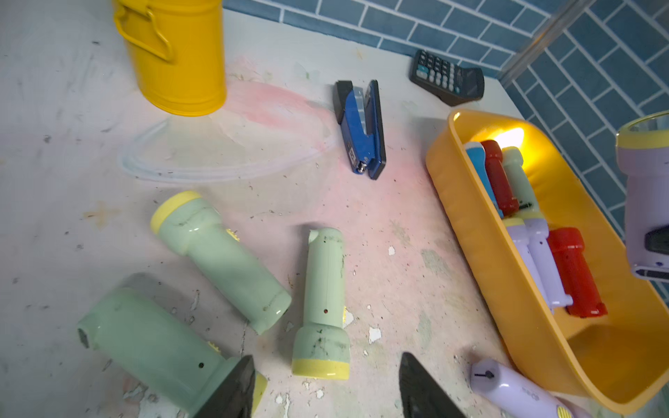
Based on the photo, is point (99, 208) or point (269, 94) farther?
point (269, 94)

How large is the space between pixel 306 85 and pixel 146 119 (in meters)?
0.211

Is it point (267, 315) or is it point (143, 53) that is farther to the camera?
point (143, 53)

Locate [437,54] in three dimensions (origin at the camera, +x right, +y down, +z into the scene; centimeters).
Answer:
(26.1, -37.4, 55.5)

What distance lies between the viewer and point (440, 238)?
31.5 centimetres

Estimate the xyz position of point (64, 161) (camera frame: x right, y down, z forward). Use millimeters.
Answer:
(-224, -50, 200)

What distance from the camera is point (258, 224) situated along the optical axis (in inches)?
9.29

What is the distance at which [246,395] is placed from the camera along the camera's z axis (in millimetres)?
81

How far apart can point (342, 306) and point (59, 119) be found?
299mm

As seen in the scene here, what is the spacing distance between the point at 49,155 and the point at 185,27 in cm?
15.3

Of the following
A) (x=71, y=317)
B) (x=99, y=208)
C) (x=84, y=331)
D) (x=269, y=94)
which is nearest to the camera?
(x=84, y=331)

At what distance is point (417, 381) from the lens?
0.075 m

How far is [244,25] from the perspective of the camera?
359 millimetres

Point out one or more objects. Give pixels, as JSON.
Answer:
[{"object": "blue torch", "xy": [478, 170]}]

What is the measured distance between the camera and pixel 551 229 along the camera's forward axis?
1.308ft

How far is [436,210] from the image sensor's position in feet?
1.099

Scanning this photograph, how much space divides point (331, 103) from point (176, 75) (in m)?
0.202

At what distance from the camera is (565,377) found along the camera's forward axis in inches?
8.50
